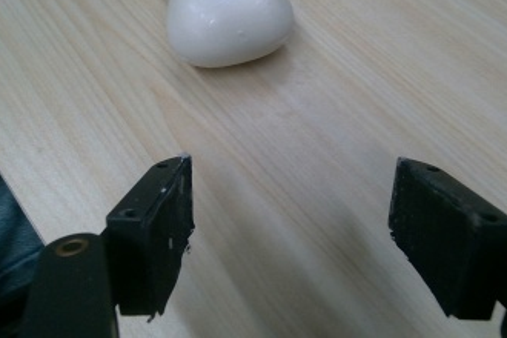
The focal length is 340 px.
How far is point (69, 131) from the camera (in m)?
0.14
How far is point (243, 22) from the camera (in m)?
0.13
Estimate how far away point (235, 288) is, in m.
0.12
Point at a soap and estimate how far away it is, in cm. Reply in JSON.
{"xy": [228, 13], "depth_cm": 12.5}
